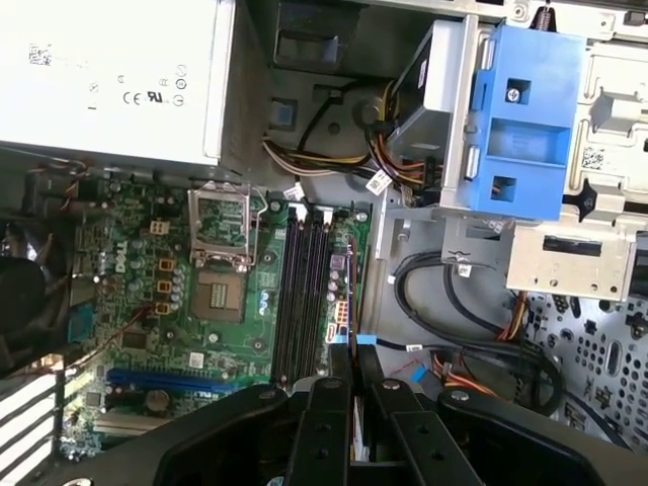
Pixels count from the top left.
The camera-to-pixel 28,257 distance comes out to 241 millimeters.
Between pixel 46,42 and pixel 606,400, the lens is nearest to pixel 46,42.
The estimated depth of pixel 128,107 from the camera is 184 millimeters.
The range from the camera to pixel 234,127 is 209 millimeters.
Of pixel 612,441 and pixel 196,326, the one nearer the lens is pixel 612,441.
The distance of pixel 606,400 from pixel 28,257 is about 373 millimeters.
